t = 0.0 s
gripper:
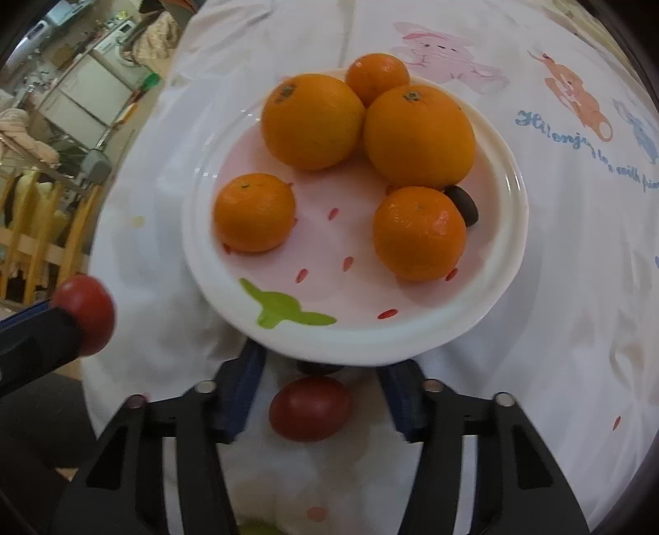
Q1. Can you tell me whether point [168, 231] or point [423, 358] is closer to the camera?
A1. point [423, 358]

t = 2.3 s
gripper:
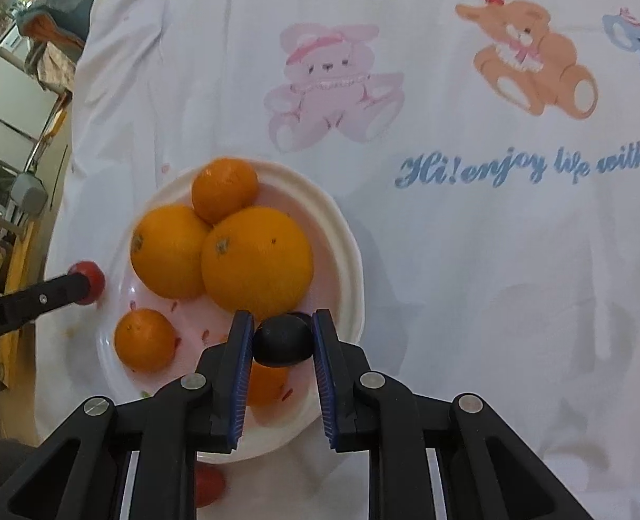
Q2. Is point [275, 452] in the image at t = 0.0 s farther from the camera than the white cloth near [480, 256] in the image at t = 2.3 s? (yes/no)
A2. no

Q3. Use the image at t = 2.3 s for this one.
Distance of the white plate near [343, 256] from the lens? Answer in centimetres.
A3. about 17.3 cm

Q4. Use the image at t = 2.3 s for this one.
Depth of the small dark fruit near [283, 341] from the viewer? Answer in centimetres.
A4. about 11.2 cm

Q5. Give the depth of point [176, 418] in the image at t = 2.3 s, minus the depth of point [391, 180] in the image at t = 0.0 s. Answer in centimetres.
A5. -6.4 cm

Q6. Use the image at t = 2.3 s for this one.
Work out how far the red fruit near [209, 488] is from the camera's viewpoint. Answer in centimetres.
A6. about 15.7 cm

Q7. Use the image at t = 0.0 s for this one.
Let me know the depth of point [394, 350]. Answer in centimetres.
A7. about 9.4 cm

